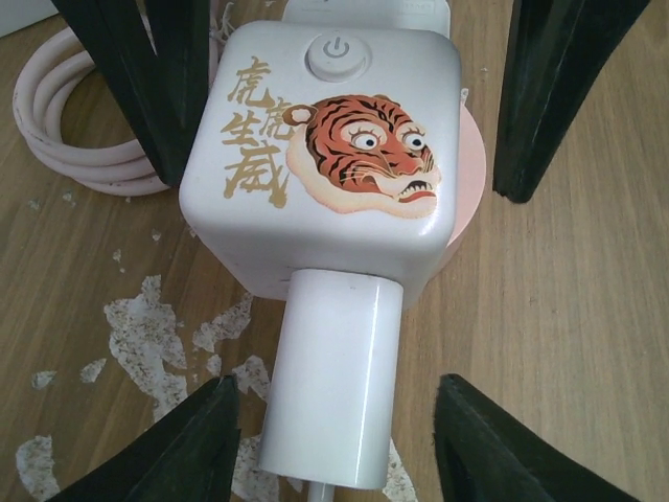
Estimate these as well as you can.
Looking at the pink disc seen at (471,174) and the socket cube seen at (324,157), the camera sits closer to the socket cube.
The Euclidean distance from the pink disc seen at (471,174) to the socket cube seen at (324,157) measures 8 cm.
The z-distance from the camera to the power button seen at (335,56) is 9 cm.
